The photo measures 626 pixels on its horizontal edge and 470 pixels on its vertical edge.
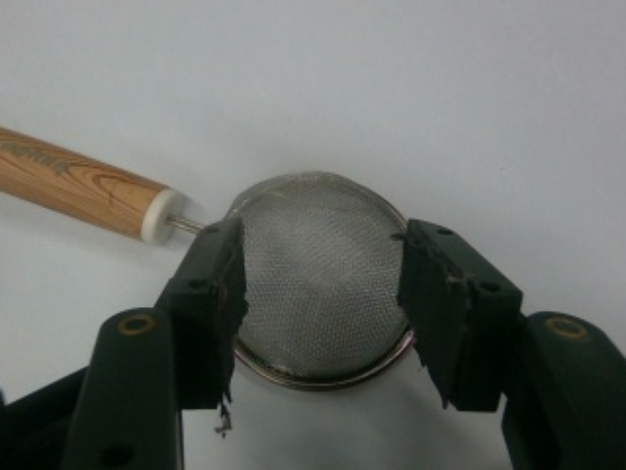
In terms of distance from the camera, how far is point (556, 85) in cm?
16.6

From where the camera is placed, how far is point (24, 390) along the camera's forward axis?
0.122m

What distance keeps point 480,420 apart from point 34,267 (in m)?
0.148

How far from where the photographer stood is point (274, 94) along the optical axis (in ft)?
0.544

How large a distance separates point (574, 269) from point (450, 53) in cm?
9.3

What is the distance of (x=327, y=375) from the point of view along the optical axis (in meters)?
0.110

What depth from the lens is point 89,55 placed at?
176 millimetres

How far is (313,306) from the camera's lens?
11.7cm

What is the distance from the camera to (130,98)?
16.6 cm

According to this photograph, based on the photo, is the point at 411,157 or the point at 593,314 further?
the point at 411,157

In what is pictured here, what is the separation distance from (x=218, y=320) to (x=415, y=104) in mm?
123

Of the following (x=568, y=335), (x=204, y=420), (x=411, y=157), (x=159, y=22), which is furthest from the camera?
(x=159, y=22)

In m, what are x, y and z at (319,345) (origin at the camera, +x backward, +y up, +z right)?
(-0.112, -0.029, 0.002)

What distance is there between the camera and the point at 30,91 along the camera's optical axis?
169mm

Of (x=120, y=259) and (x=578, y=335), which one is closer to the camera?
(x=578, y=335)

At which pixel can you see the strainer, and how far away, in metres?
(317,267), 0.123 metres

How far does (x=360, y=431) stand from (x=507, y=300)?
0.068m

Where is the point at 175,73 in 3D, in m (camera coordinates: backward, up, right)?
(-0.171, 0.067, -0.057)
